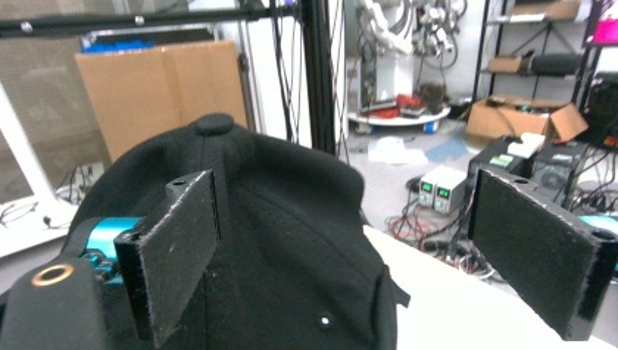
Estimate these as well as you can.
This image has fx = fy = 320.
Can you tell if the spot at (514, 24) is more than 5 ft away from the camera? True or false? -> true
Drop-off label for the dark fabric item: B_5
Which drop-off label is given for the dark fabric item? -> B_5
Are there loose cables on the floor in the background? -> Yes, there are tangled cables on the floor on the right side.
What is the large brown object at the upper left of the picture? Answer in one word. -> Box
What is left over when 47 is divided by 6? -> The remainder is 5, because 6 times 7 is 42.
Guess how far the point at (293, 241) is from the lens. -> That's 0.5 ft.
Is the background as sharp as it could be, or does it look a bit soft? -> The background looks a bit soft and grainy.
